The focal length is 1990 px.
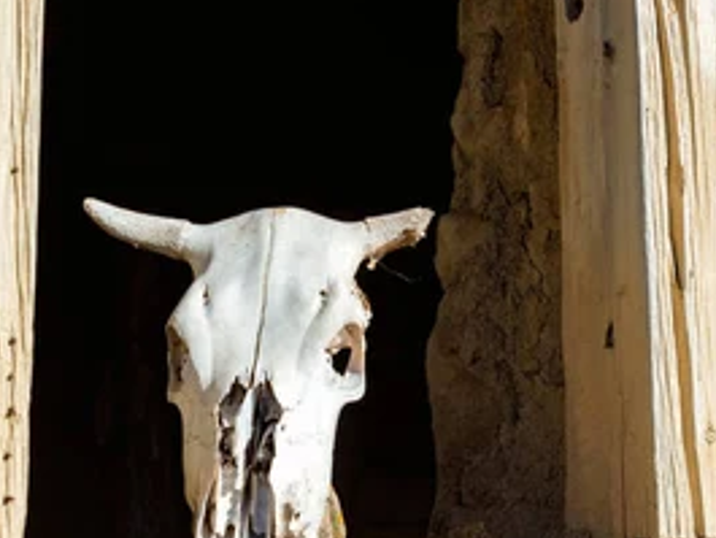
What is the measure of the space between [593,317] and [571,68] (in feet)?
1.12

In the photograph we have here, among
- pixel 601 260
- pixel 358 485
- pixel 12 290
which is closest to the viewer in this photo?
pixel 12 290

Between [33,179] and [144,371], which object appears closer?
[33,179]

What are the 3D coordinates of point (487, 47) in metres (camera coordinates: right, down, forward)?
(0.20, -0.35, 3.11)

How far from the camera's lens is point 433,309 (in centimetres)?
496

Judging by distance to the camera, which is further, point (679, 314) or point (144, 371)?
point (144, 371)

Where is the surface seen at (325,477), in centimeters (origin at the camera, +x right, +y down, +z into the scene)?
(-4, 25, 237)

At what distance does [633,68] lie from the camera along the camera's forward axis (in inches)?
100

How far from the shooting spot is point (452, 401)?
3.05 m

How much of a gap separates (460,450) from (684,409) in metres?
0.62

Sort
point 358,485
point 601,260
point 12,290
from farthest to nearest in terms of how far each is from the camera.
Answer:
1. point 358,485
2. point 601,260
3. point 12,290

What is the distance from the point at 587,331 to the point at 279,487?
0.51m

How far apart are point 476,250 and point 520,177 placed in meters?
0.13

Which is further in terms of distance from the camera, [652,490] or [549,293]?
[549,293]

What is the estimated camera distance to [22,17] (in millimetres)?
2234

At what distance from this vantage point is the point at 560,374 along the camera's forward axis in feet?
9.38

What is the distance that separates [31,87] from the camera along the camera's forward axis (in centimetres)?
223

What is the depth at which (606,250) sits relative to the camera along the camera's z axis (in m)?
2.58

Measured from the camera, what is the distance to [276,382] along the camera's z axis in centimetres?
234

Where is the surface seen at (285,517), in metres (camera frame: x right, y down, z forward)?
(-0.09, 0.29, 2.34)

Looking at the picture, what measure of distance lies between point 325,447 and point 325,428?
23mm

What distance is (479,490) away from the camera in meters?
2.98

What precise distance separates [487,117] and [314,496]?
91 centimetres
